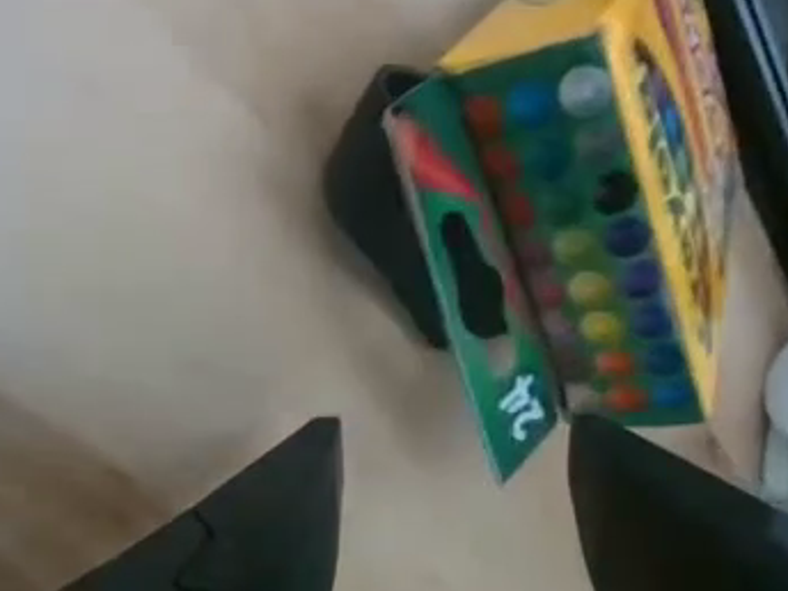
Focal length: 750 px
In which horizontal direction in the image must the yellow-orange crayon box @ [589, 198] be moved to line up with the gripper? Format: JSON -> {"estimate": "left"}
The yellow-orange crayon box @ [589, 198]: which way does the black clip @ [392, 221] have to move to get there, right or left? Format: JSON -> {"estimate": "right"}
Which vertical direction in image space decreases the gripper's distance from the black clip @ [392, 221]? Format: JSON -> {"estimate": "up"}
